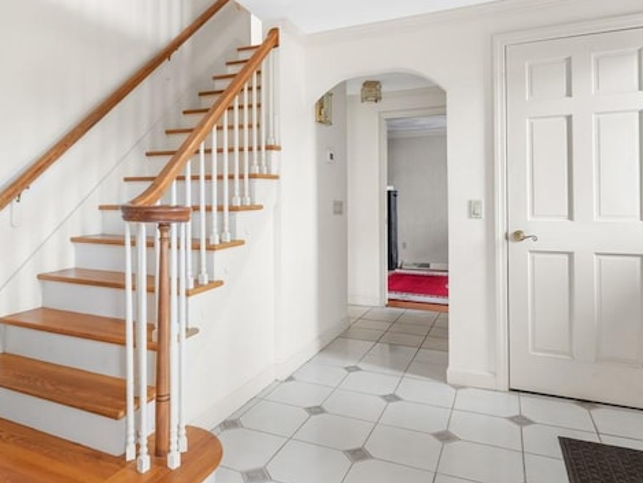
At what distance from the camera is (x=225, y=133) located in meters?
2.49

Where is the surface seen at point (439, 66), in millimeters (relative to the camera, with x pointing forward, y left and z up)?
(2817, -796, 1179)

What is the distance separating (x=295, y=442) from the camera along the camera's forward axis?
2.27 meters

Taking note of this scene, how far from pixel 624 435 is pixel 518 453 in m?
0.63

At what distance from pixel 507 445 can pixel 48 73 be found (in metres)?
3.32

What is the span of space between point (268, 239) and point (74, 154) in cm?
135

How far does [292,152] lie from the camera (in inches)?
124

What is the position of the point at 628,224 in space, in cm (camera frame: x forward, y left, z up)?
(241, -177, 10)

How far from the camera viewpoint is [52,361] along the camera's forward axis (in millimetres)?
2270

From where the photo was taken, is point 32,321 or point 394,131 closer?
point 32,321

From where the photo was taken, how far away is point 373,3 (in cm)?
265

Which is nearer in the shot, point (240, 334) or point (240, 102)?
point (240, 334)

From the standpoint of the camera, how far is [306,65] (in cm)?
326

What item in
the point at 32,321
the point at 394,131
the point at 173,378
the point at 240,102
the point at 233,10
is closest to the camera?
the point at 173,378

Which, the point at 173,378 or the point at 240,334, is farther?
the point at 240,334

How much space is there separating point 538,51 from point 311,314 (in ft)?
8.03

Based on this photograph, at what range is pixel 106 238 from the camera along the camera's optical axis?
2.84 m

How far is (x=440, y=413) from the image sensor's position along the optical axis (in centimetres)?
253

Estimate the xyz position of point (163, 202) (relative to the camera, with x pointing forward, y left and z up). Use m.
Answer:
(2.49, 0.89, 0.23)

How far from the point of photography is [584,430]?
230 cm

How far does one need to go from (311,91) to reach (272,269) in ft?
4.56

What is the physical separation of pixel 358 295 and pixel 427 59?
3.06 meters

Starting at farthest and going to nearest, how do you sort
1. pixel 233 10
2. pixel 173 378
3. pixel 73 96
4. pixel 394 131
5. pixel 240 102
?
pixel 394 131
pixel 233 10
pixel 240 102
pixel 73 96
pixel 173 378
